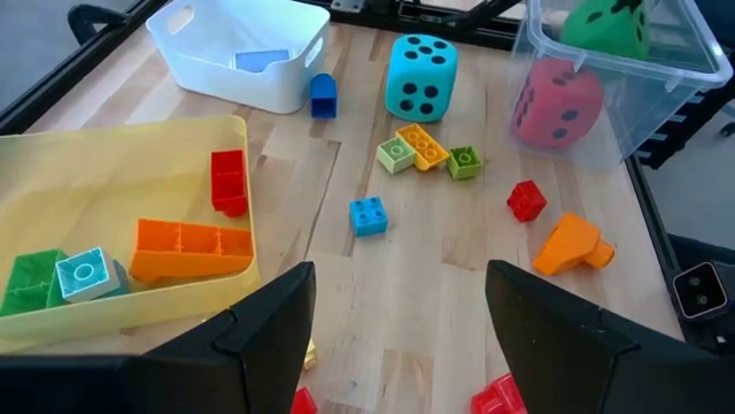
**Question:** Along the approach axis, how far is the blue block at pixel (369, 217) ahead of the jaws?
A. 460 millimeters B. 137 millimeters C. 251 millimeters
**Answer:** C.

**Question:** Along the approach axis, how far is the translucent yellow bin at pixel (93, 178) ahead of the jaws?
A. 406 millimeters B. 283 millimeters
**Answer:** B.

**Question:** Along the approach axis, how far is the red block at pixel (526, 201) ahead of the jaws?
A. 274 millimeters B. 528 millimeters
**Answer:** A.

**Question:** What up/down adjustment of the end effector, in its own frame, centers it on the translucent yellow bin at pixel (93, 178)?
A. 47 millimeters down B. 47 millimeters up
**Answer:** A.

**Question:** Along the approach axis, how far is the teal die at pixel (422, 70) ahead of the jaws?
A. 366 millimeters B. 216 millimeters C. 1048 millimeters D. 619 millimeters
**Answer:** A.

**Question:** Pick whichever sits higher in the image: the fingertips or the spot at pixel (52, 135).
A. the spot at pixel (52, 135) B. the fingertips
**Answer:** A.

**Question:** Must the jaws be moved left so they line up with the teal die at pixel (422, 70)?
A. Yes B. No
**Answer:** B.

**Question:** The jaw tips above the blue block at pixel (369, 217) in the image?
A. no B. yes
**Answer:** A.

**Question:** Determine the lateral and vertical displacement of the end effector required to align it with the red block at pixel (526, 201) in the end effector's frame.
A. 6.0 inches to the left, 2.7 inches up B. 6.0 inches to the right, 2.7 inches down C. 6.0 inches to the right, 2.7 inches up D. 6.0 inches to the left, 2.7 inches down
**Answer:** B.

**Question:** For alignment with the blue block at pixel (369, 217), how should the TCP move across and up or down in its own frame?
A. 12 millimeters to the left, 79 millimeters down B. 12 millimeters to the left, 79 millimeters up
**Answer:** A.

